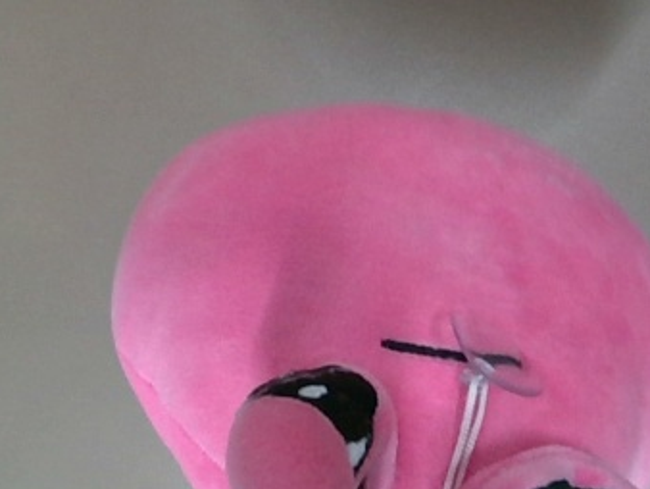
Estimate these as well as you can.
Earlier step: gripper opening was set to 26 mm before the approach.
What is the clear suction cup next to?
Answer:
The clear suction cup is next to the black stitched line on the plush.
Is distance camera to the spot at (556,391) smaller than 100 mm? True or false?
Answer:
False
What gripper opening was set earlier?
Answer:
26 mm
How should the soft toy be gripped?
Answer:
Gently, by its soft body
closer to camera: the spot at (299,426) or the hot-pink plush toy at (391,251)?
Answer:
The spot at (299,426) is closer.
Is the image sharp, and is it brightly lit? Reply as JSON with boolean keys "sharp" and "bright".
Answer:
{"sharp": false, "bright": false}
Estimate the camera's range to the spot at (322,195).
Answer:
Close to 250 mm.
